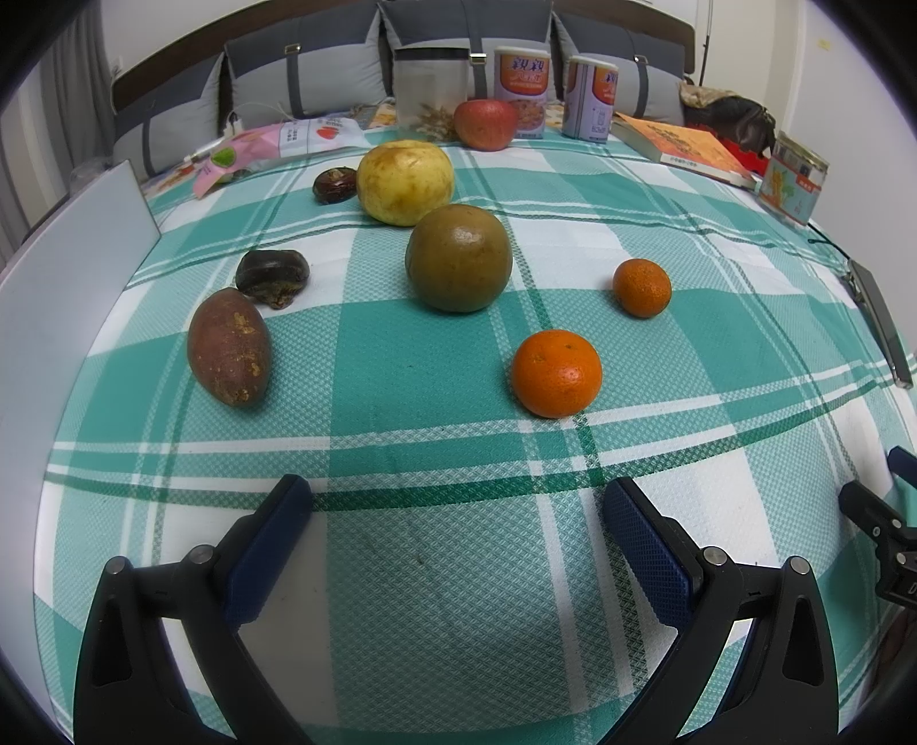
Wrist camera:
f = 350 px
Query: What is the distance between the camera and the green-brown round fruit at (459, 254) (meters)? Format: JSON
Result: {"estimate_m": 0.133}
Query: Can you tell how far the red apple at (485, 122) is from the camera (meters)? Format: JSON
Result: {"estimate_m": 0.279}
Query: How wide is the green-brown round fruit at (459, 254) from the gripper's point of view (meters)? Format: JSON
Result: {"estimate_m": 0.045}
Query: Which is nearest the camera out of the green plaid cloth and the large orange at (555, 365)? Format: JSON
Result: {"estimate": "green plaid cloth"}
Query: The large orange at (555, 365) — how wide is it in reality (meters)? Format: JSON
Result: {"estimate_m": 0.032}
